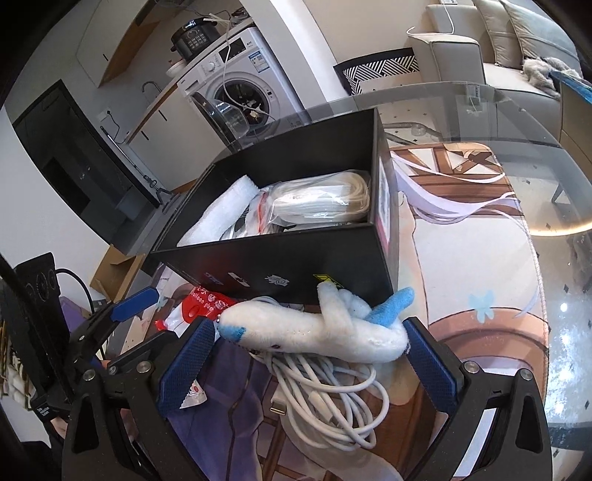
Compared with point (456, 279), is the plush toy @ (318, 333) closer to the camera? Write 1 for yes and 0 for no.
1
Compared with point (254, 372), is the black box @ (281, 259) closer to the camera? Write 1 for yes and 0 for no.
1
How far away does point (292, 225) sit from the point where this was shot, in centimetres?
15.8 centimetres
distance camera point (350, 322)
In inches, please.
3.6 inches
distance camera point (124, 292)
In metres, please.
0.906 metres
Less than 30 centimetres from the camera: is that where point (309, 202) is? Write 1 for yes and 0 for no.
1
